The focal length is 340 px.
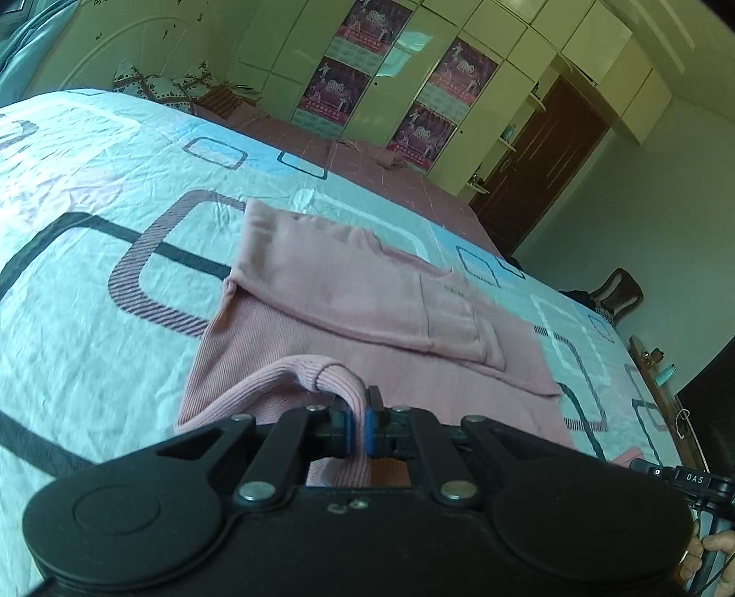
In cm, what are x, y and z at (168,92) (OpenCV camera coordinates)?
(-71.2, -82.2, 93.1)

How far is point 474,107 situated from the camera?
2.16 m

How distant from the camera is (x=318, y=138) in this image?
180.5 centimetres

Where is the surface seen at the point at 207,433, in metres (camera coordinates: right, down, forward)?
(-0.042, 0.033, 0.084)

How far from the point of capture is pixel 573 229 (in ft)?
9.48

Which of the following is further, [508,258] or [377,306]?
[508,258]

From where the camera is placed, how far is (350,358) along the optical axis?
1.070ft

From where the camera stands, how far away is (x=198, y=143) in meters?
0.49

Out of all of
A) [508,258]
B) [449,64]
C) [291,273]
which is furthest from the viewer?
[508,258]

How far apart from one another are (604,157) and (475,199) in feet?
5.24

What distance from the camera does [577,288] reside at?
8.670 ft

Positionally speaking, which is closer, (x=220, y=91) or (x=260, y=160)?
(x=260, y=160)

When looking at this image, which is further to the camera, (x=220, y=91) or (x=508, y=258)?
(x=508, y=258)

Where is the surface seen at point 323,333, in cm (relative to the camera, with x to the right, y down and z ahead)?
(-3.5, 2.1, 33.4)

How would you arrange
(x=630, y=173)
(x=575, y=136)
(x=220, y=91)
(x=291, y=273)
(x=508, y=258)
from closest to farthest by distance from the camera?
1. (x=291, y=273)
2. (x=220, y=91)
3. (x=630, y=173)
4. (x=575, y=136)
5. (x=508, y=258)

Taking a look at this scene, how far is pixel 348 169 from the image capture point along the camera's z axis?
149.1cm

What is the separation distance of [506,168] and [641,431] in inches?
118.28

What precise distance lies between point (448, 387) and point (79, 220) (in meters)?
0.44

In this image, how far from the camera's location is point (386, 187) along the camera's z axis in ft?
5.06

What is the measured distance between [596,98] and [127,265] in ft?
11.61

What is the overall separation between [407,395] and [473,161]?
2658 millimetres

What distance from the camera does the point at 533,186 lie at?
3.04m

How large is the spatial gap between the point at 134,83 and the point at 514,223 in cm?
354.4
